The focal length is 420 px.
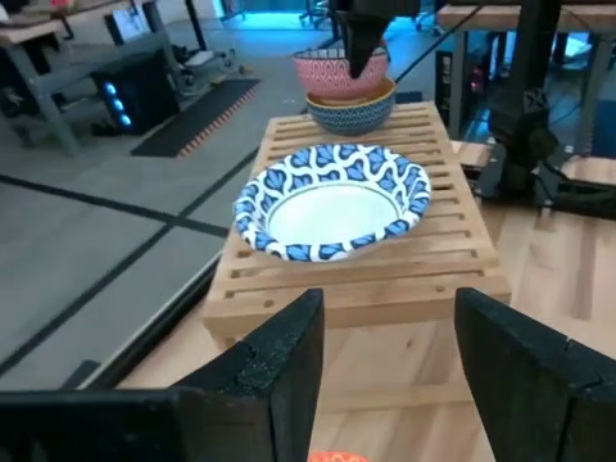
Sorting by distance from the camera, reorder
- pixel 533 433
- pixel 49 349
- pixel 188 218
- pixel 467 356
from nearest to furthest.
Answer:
1. pixel 533 433
2. pixel 467 356
3. pixel 49 349
4. pixel 188 218

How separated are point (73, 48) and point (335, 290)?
15.357 ft

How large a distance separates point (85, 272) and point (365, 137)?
7.103ft

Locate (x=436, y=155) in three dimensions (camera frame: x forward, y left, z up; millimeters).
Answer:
(497, -159, 92)

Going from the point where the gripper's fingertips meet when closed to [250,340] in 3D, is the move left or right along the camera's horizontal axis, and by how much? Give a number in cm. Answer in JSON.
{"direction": "left", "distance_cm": 3.2}

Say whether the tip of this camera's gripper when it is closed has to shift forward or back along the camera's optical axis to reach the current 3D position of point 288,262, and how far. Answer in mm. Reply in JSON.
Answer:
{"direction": "forward", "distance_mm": 283}

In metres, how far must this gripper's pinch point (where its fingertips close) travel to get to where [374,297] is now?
0.236

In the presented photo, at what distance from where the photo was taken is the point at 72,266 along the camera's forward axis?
7.747 ft

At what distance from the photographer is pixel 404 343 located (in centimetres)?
50.1

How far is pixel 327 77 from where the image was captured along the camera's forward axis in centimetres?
49.4

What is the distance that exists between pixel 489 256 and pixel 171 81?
13.777ft

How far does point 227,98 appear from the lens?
13.884ft

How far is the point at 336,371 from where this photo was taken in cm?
49.0

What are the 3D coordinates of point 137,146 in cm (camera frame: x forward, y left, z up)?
(354.1, 137.1, 68.4)

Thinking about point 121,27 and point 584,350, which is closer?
point 584,350

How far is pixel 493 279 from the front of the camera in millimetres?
329

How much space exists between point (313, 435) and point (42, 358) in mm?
1847

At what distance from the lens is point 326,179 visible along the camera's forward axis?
0.463 m

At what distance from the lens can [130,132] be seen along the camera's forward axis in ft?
12.485

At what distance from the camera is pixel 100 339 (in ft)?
6.201

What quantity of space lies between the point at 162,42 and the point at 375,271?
432.5cm

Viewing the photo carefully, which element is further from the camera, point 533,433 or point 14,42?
point 14,42

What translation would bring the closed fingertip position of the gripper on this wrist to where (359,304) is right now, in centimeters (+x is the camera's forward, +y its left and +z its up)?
(22.8, -2.1, -4.0)

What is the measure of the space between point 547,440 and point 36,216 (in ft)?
10.952

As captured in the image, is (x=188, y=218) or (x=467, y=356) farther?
(x=188, y=218)

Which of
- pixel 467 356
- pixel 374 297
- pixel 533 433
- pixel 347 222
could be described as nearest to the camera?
pixel 533 433

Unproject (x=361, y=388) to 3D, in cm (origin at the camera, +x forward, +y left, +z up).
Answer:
(46.5, -6.1, -17.9)
